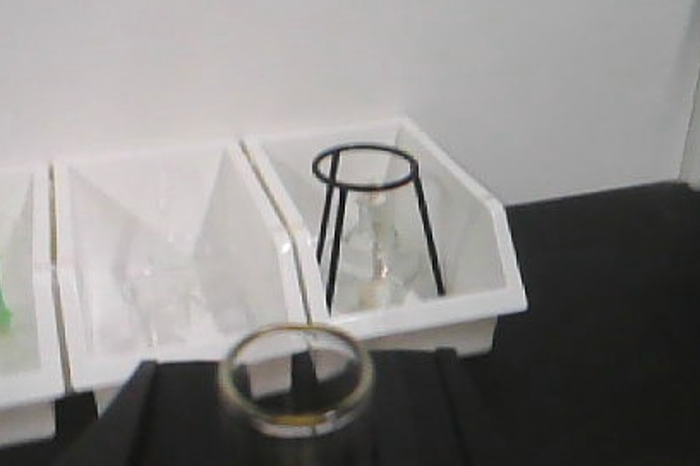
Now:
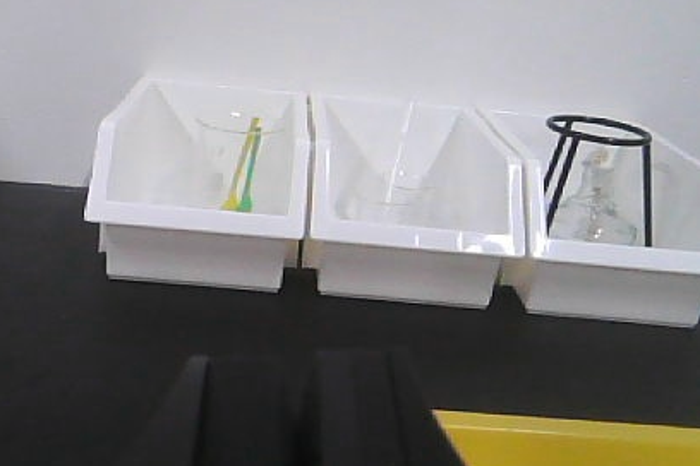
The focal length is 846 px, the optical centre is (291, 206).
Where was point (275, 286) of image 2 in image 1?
[48, 433]
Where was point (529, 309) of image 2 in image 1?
[327, 379]
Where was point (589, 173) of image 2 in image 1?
[365, 210]
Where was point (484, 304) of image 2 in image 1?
[280, 388]
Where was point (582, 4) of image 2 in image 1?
[328, 8]
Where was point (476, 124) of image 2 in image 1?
[241, 167]
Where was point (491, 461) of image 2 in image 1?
out of view
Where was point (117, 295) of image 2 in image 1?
out of view
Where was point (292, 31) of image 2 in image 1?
[13, 98]
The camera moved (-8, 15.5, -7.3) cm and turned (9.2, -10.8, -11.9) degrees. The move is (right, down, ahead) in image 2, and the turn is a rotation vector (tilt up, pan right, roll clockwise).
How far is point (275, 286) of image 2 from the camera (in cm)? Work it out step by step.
Same point in image 1: (48, 433)
Lens distortion: small
Corrected for the turn = (48, 433) rotated by (-9.2, 10.8, 11.9) degrees = (149, 532)
Parallax in y = 532 - 286 = 246 px
Pixels from centre = 532 - 206 = 326 px
Depth = (focal length × move down - pixels from centre × move ahead) / parallax = (846 × 15.5 - 326 × (-7.3)) / 246 = (13113 - (-2379.8)) / 246 = 15492.8 / 246 = 63.0 cm
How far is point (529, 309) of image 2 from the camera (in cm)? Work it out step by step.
Same point in image 1: (327, 379)
Lens distortion: small
Corrected for the turn = (327, 379) rotated by (-9.2, 10.8, 11.9) degrees = (440, 553)
Parallax in y = 553 - 309 = 244 px
Pixels from centre = 553 - 206 = 347 px
Depth = (focal length × move down - pixels from centre × move ahead) / parallax = (846 × 15.5 - 347 × (-7.3)) / 244 = (13113 - (-2533.1)) / 244 = 15646.1 / 244 = 64.1 cm
